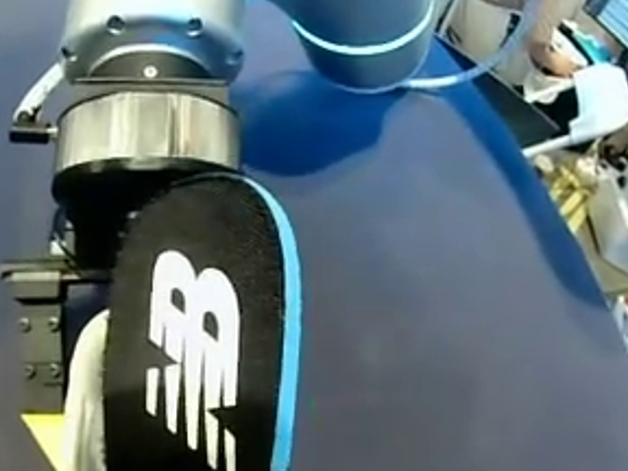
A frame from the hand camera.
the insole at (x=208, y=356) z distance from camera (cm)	11.7
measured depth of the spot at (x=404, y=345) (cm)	29.4
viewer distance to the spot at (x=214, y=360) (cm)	11.5
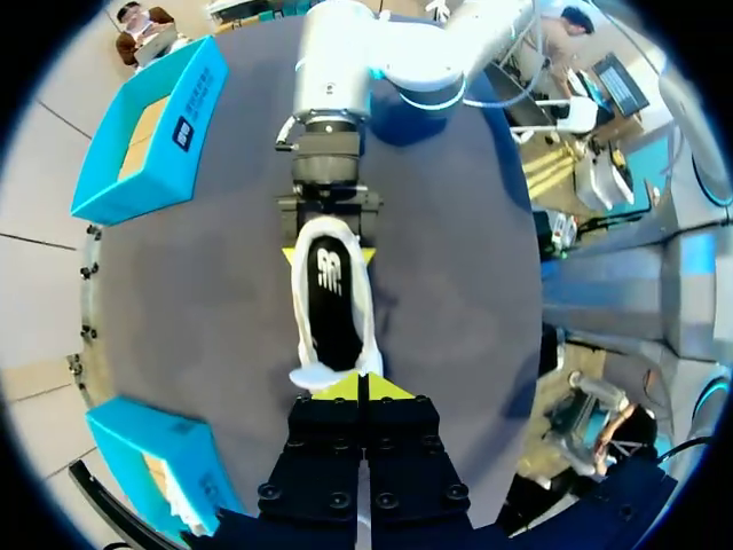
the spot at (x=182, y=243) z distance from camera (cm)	33.3
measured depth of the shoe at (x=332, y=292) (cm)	31.2
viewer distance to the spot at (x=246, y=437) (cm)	32.4
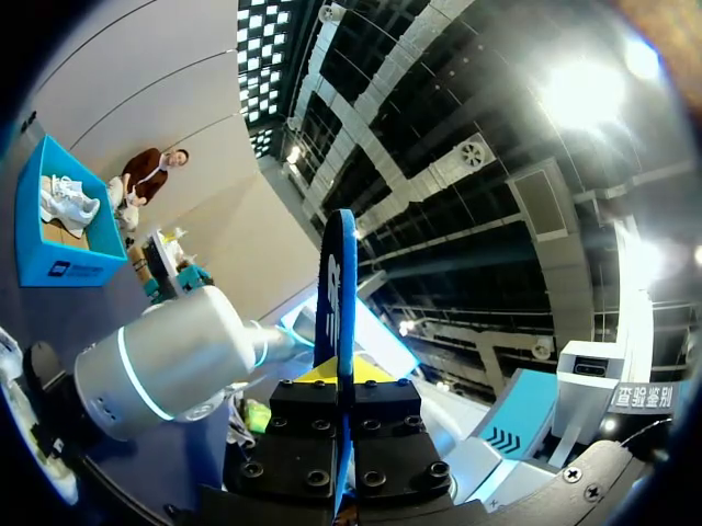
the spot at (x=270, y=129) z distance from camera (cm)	732.1
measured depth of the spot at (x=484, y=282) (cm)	560.4
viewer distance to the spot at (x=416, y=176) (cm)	541.1
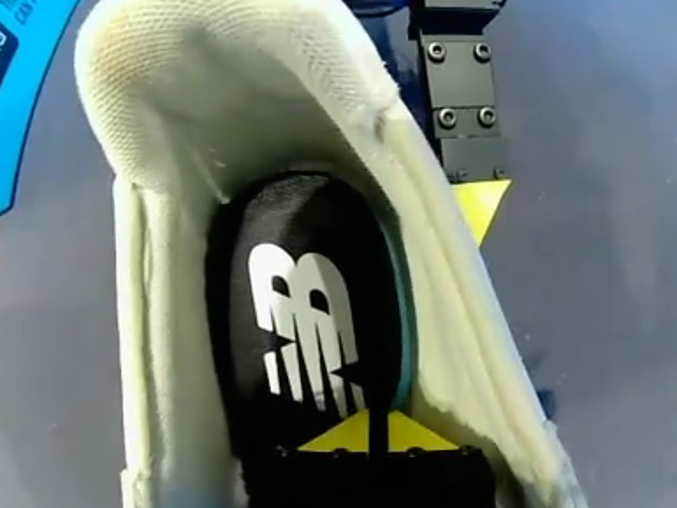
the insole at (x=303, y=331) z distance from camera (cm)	10.4
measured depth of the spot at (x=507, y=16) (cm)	16.6
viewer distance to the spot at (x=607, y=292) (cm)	13.1
